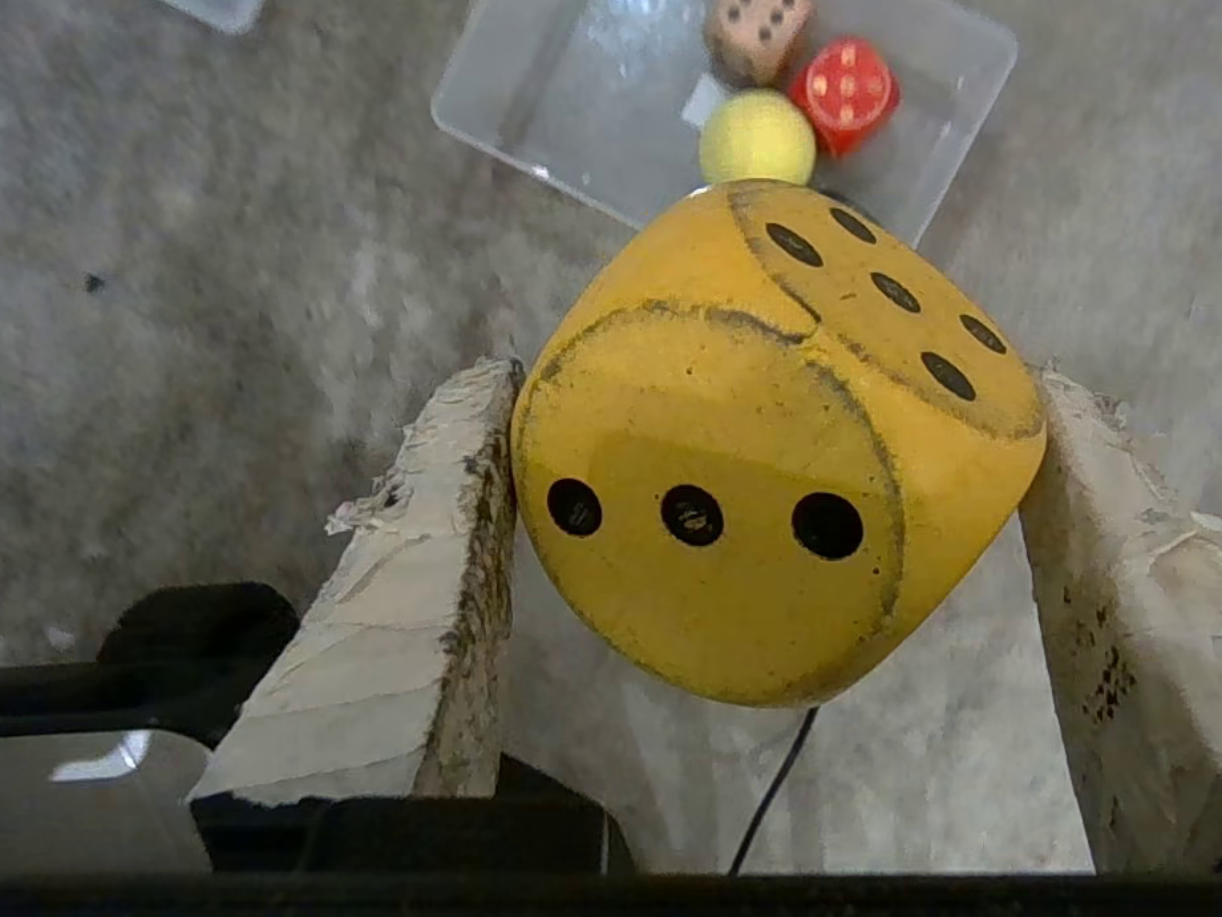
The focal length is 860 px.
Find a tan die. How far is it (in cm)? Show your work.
Pixel: (756, 20)
Endpoints: (712, 8), (799, 38)
Apparent size = √((799 − 712)² + (38 − 8)²) = 92 px
Actual size ≈ 5.1 cm
Depth = focal length × actual size / apparent size = 860 × 5.1 / 92 = 47.7 cm
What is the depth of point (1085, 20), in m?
0.499
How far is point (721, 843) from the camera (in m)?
0.554
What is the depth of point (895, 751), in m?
0.545
